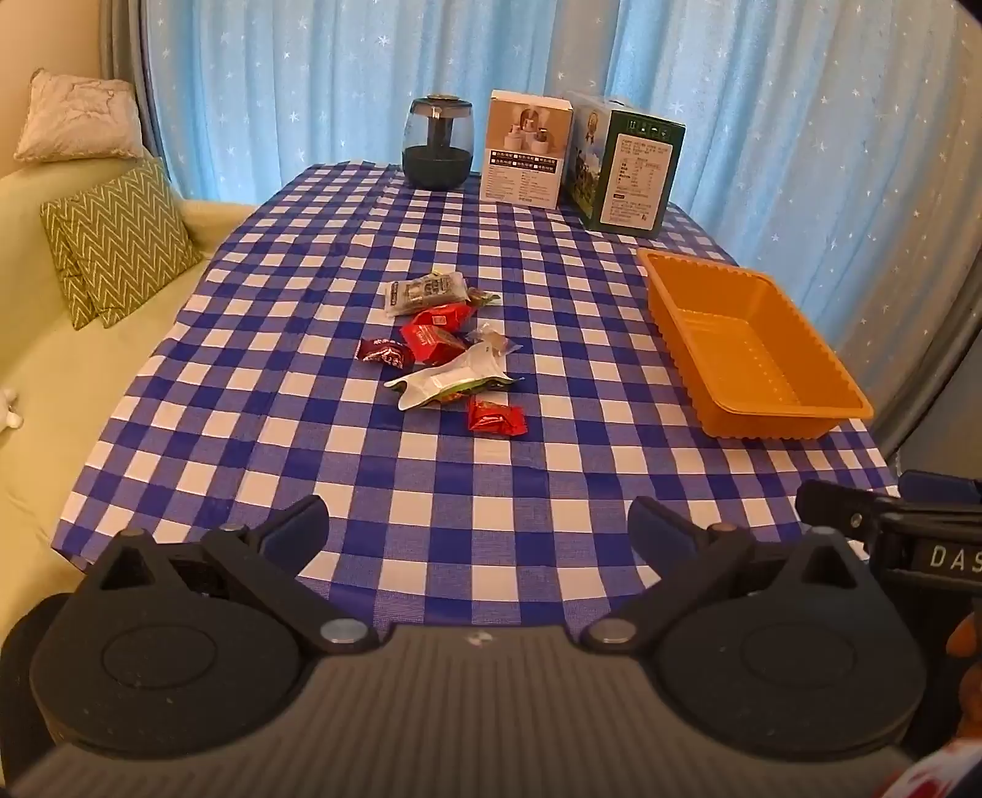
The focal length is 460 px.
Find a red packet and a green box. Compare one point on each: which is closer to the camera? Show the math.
Red packet: at (485, 417), depth ≈ 35.9 cm
Green box: at (622, 162), depth ≈ 61.6 cm
Compare the depths: 35.9 < 61.6
Closer to the camera: red packet
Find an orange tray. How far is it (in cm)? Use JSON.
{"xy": [758, 372], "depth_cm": 47.4}
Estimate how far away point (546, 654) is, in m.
0.055
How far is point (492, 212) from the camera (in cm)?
70.4
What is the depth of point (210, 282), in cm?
48.1
